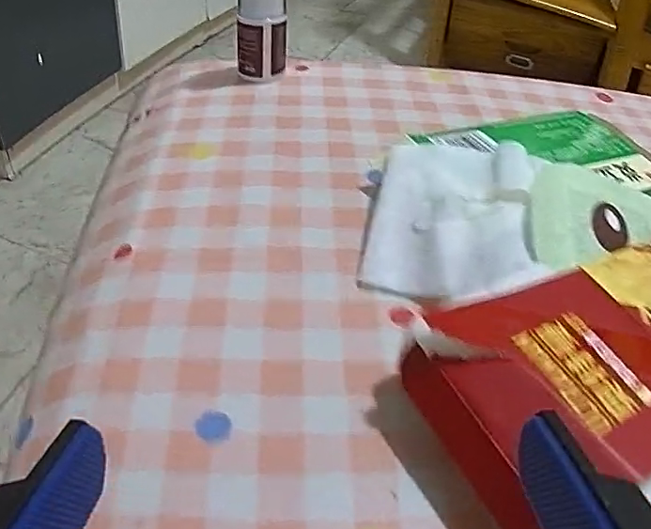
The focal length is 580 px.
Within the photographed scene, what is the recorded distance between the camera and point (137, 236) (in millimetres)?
251

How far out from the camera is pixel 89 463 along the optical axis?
105mm

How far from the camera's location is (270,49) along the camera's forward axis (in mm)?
360

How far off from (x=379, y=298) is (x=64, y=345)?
0.13m

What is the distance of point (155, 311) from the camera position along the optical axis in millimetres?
218

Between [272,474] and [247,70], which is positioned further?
[247,70]

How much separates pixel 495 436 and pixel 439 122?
0.785ft

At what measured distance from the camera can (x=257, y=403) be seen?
0.623 feet

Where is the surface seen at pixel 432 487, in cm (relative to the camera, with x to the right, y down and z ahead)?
(3.4, 7.0, 17.0)

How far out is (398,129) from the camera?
1.100ft

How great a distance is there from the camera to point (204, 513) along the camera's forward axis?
0.16m

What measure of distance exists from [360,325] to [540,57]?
4.463 ft

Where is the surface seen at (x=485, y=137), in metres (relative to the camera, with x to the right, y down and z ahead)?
(0.081, -0.065, 0.283)

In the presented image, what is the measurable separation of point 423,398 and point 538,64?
1.41 m

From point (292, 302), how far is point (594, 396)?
0.12 m

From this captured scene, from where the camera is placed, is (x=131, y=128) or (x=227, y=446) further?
(x=131, y=128)

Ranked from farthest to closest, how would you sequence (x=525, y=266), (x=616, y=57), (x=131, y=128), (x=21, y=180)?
(x=616, y=57) > (x=21, y=180) > (x=131, y=128) > (x=525, y=266)

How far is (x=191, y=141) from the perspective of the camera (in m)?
0.31

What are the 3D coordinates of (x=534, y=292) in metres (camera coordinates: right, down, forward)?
(0.072, 0.010, 0.191)

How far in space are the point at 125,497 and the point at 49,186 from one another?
0.96 m

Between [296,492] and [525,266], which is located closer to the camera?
[296,492]

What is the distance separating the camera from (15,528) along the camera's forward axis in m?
0.07

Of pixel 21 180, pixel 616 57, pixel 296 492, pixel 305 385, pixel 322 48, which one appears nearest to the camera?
pixel 296 492
